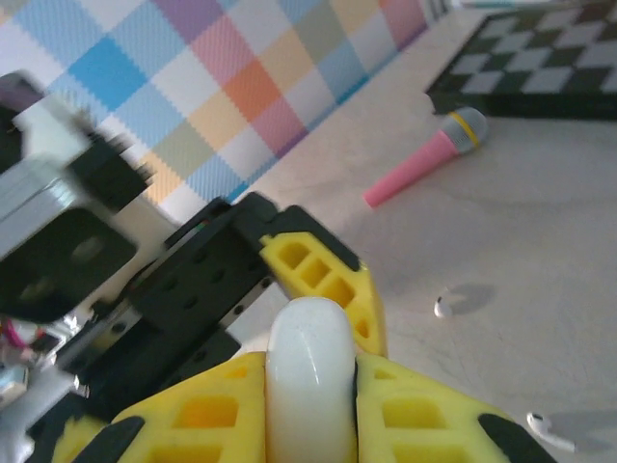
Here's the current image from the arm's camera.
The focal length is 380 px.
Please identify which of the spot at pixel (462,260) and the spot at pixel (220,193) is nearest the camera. the spot at pixel (462,260)
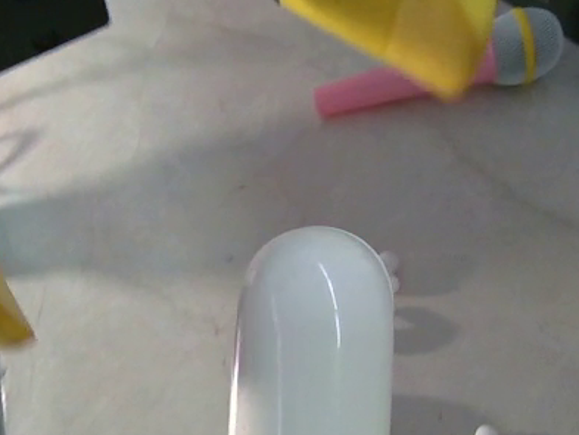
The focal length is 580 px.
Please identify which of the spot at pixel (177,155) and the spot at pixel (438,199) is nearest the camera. the spot at pixel (438,199)
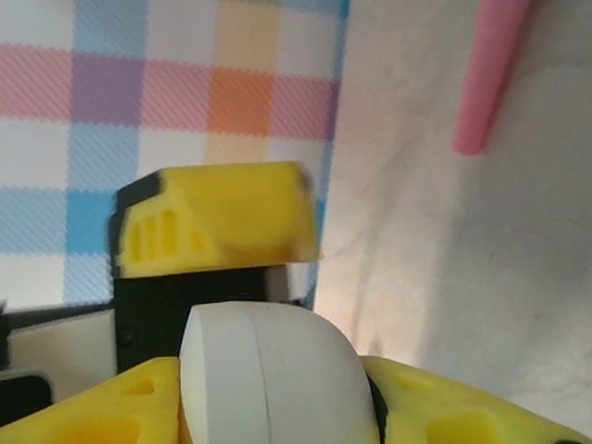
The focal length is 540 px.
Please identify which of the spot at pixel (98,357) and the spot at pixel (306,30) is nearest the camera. the spot at pixel (98,357)
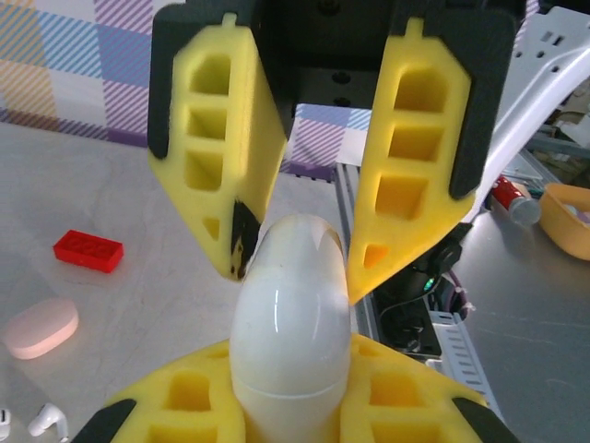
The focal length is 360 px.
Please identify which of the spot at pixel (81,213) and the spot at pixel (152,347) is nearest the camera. the spot at pixel (152,347)
